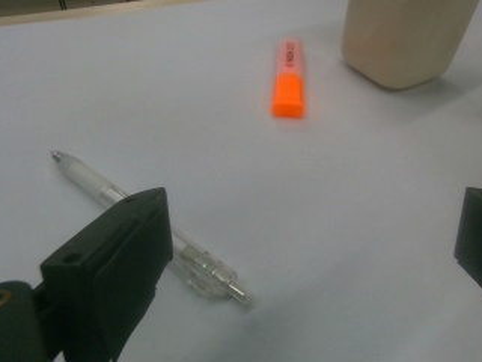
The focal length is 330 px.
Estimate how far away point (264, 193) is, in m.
0.191
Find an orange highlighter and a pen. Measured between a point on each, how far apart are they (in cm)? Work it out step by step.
Orange highlighter: at (289, 76), depth: about 26.0 cm
Pen: at (211, 278), depth: about 14.9 cm
Difference across the image: about 13.3 cm
Depth difference = 26.0 - 14.9 = 11.1 cm
Distance = sqrt(difference across the image^2 + depth difference^2) = sqrt(13.3^2 + 11.1^2) = 17.3 cm
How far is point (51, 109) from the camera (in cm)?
23.4
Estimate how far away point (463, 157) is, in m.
0.225
